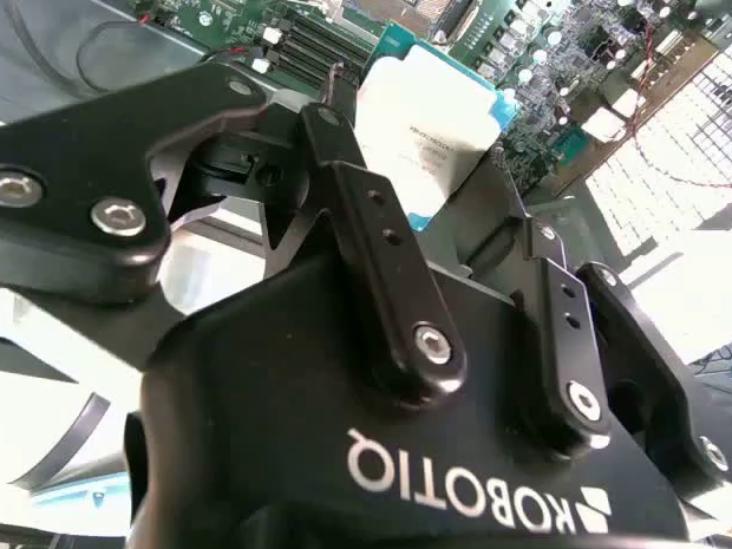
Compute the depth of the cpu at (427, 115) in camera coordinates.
5.6 in
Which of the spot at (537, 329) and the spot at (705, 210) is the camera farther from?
the spot at (705, 210)
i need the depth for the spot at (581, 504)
2.3 in
